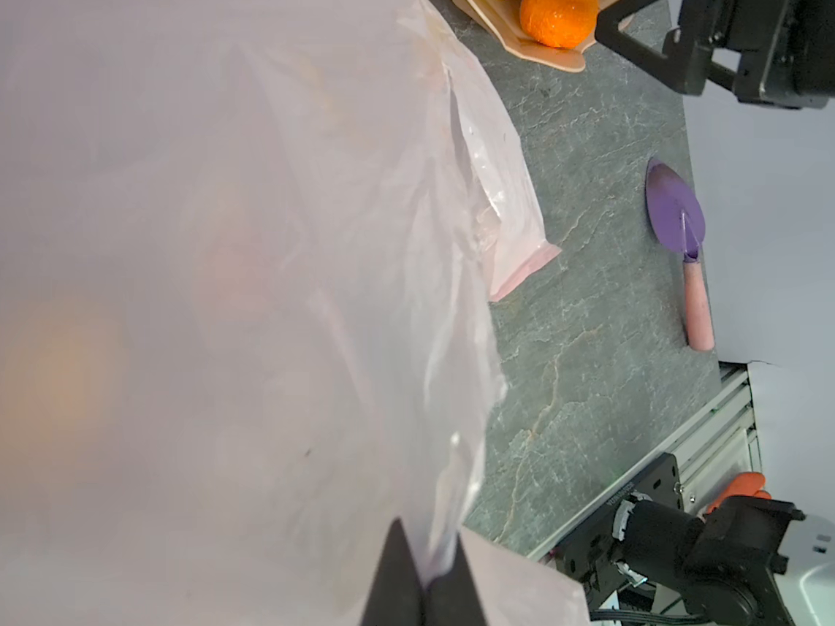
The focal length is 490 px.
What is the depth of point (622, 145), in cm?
53.2
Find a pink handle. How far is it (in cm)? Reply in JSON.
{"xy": [698, 308], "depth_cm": 57.3}
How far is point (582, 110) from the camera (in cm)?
49.3
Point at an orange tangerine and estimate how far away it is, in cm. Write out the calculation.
Position in the image: (558, 9)
Edge pixels: (522, 28), (598, 1)
Span in pixels = √((598 - 522)² + (28 - 1)²) = 81 px
Physical span ≈ 5.6 cm
Distance from the camera = focal length · physical span / span in pixels = 490 · 5.6 / 81 = 33.9 cm
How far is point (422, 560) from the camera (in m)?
0.08
